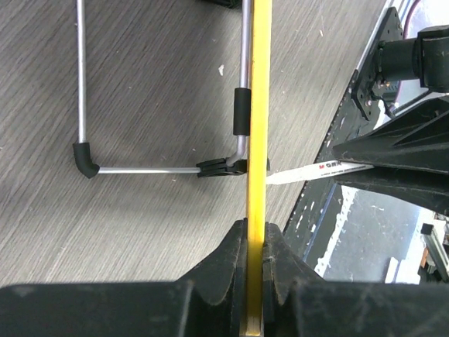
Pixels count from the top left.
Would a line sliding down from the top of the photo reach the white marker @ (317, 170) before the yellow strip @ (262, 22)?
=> No
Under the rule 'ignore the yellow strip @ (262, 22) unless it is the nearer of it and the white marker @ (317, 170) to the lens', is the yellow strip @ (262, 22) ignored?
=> No
